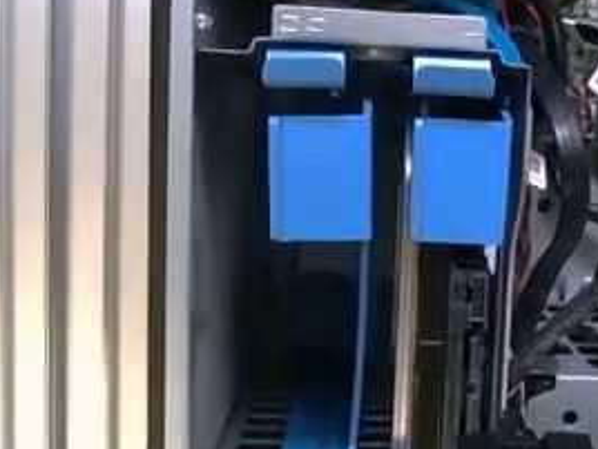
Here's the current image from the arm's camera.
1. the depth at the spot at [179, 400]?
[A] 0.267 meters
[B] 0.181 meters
B
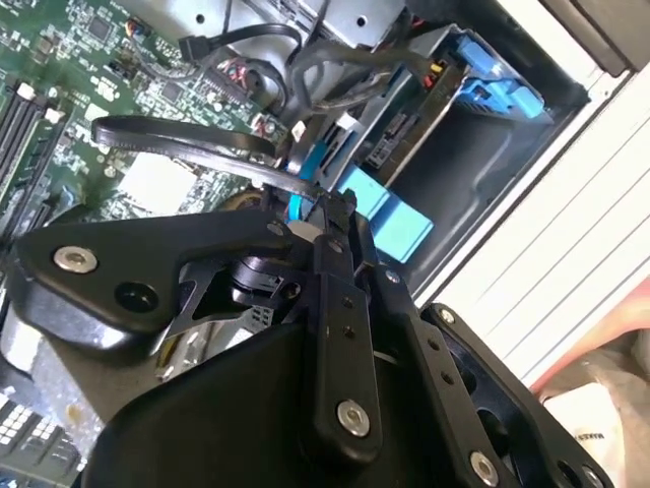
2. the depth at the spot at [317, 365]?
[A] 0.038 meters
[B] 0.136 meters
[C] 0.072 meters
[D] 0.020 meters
C
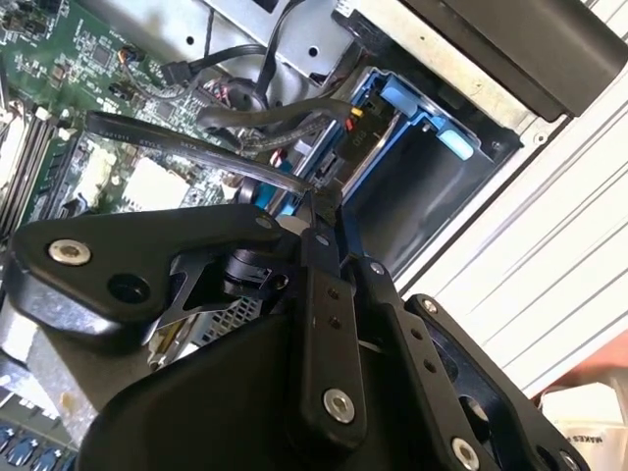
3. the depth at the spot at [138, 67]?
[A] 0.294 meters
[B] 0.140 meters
A
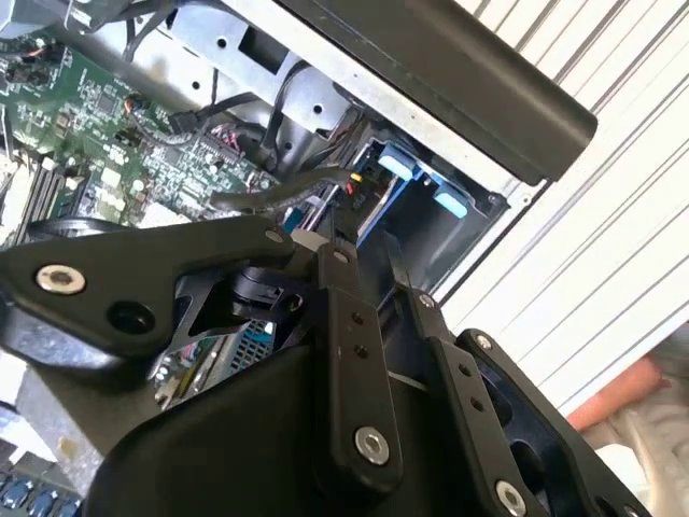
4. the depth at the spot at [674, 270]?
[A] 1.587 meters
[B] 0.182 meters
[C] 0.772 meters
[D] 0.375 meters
D
